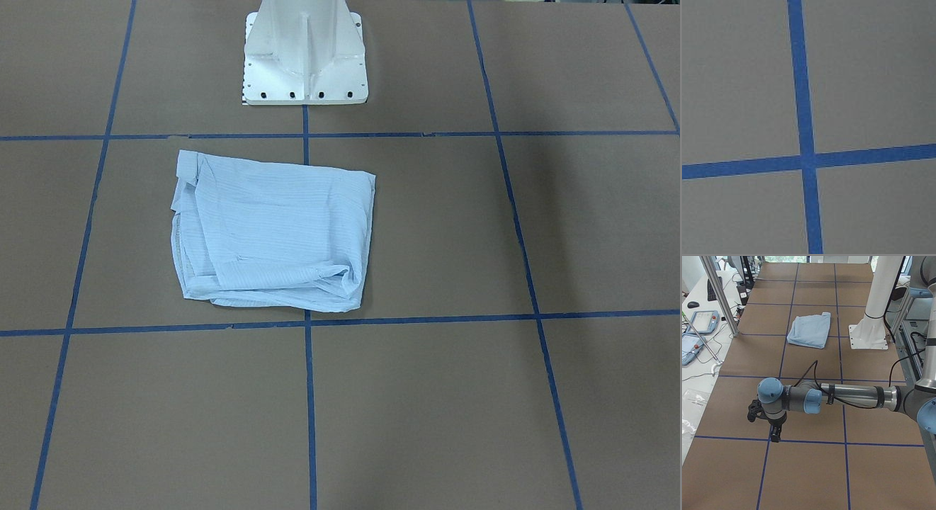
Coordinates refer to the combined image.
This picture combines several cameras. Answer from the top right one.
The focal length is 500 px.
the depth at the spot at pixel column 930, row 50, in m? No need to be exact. about 0.36 m
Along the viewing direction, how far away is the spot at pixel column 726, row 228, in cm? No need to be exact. about 34 cm
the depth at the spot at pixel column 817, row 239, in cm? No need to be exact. about 34 cm
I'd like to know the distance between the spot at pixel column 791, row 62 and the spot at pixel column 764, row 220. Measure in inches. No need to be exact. about 4 in
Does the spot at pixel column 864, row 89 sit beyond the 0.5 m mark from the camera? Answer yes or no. no
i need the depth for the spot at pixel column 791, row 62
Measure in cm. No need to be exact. about 35 cm
